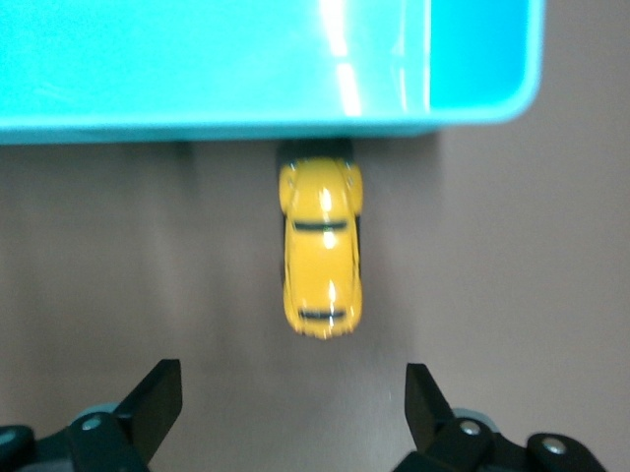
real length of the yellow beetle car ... 106 mm
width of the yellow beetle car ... 43 mm
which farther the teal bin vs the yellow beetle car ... The yellow beetle car
